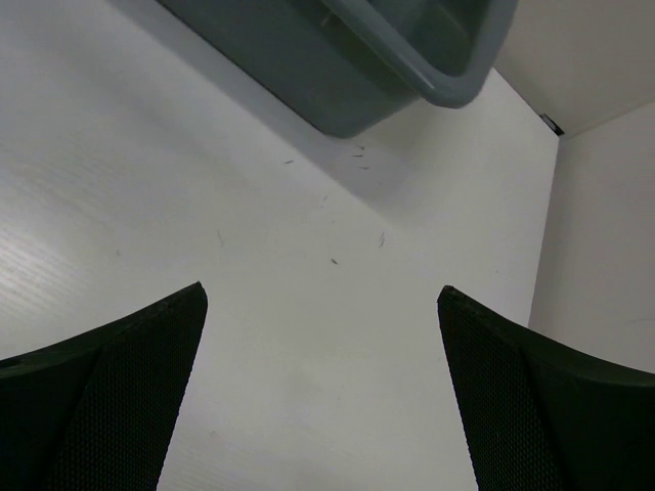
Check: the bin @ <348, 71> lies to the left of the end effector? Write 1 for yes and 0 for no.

0

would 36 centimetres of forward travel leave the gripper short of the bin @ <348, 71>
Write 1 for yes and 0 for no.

0

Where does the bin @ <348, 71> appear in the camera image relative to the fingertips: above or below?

above

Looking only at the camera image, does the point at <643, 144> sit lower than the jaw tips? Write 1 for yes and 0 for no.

0

